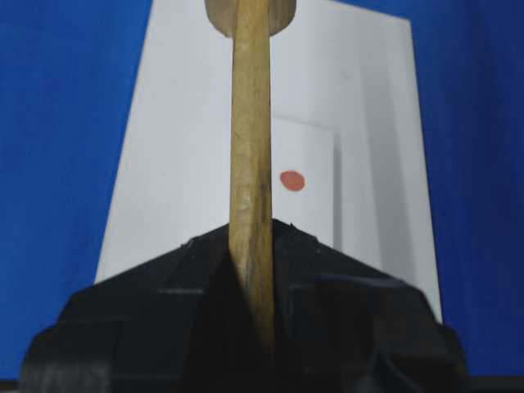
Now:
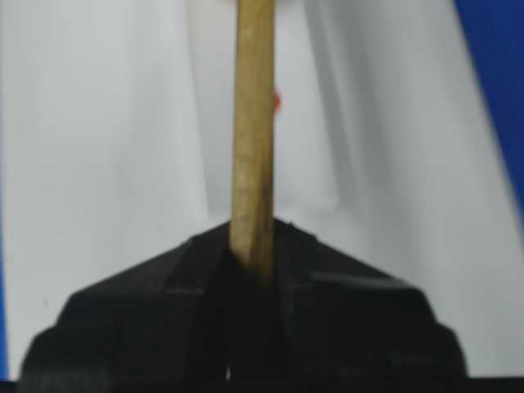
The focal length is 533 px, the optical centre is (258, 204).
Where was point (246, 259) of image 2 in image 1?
moved
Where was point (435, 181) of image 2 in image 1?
out of view
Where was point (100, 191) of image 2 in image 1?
out of view
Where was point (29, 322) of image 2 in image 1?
out of view
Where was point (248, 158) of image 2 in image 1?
moved
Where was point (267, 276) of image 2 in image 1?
moved
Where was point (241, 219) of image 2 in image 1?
moved
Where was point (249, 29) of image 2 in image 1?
moved
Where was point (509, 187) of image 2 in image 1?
out of view
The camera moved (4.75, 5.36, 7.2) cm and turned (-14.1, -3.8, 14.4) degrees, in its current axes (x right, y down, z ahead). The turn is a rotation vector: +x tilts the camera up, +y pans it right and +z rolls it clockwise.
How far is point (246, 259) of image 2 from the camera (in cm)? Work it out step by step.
In image 1: it moved, so can't triangulate
Depth by eye ≈ 11.7 cm
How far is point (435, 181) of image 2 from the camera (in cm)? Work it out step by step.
In image 1: out of view, so can't triangulate
Depth by eye ≈ 24.6 cm
